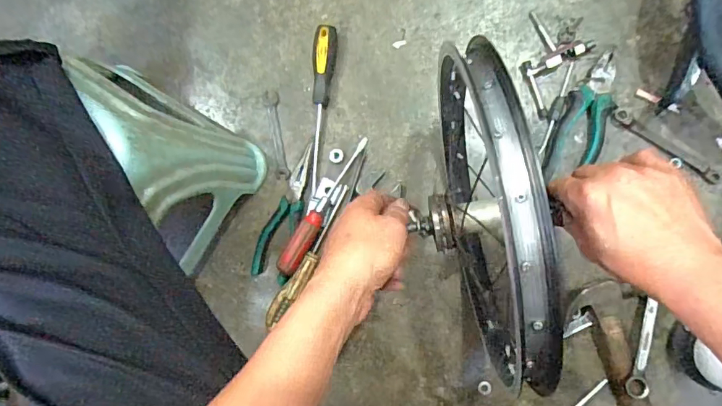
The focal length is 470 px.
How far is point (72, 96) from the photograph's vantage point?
1.393 ft

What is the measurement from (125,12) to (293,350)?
1.965 feet

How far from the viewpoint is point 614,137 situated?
57.7 cm

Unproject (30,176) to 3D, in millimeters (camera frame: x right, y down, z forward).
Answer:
(-271, -22, 385)

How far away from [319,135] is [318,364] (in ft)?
1.20

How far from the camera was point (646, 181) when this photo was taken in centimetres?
34.8

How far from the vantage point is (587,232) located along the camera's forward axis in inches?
14.10

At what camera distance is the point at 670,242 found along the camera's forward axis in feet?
1.05

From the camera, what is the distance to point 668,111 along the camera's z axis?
568 mm

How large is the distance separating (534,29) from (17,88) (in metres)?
0.56

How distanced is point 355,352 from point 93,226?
0.35 metres

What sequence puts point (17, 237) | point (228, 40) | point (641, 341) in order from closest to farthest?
point (17, 237) → point (641, 341) → point (228, 40)

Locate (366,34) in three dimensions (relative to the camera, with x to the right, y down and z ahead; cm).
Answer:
(0.7, -22.1, 62.0)

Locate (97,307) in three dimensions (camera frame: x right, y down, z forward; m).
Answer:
(-0.196, 0.077, 0.349)

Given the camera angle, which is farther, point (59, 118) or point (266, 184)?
point (266, 184)

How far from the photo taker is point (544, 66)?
1.896 ft

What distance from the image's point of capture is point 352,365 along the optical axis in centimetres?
60.2

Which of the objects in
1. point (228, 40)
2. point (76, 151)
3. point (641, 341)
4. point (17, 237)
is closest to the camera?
point (17, 237)

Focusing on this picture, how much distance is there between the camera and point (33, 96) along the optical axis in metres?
0.41

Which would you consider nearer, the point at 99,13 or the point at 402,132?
the point at 402,132

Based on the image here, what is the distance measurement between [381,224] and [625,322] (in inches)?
14.25

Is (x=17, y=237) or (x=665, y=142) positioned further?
(x=665, y=142)

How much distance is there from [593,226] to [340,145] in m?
0.34
